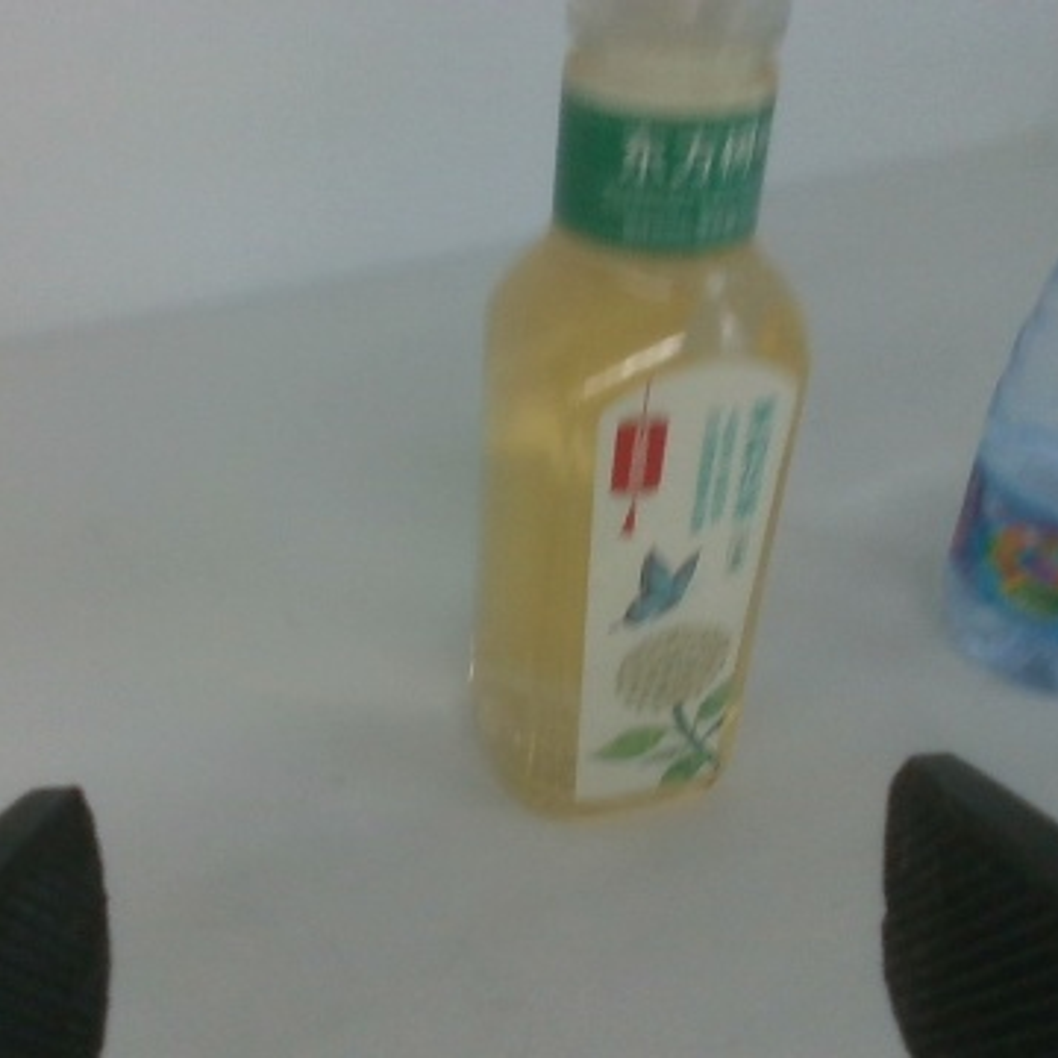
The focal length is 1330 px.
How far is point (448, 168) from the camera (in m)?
0.597
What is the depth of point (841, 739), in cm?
36.7
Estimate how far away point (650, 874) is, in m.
0.324
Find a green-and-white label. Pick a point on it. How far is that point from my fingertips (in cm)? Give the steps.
Where the fingertips would meet: pixel (505, 874), depth ≈ 11.9 cm
Green-and-white label: pixel (659, 171), depth ≈ 23.4 cm
Ahead = object depth - fingertip depth = 23.4 - 11.9 = 11.5 cm
Right of the fingertips ≈ 3.1 cm
Down from the fingertips ≈ -9.4 cm
Straight-line distance = √(ahead² + right² + down²) = √(11.5² + 3.1² + (-9.4)²) = 15.2 cm
